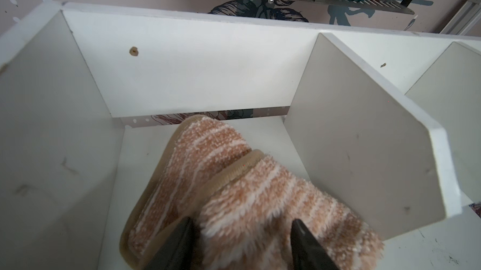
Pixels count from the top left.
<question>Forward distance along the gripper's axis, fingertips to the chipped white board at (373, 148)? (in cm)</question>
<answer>3.4 centimeters forward.</answer>
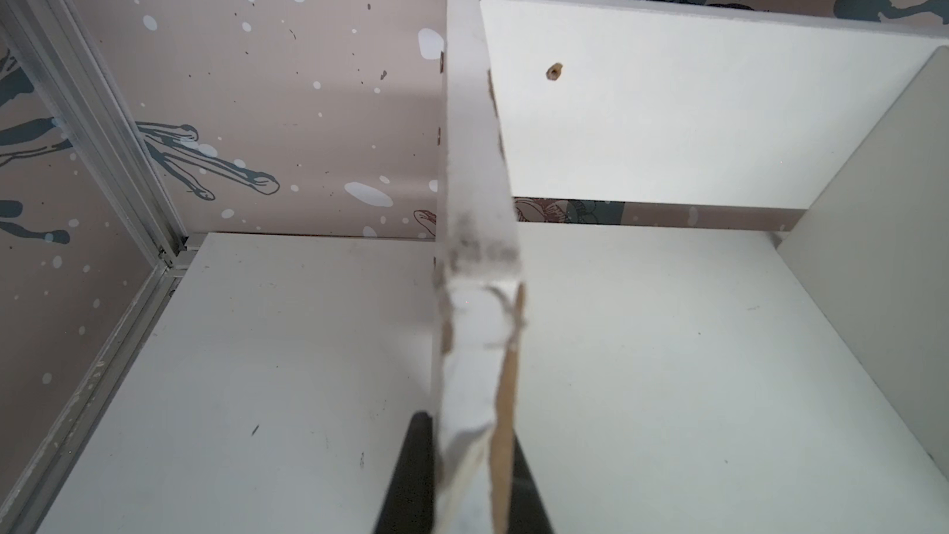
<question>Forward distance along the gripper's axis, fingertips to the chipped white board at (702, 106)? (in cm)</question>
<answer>9.5 centimeters forward.</answer>
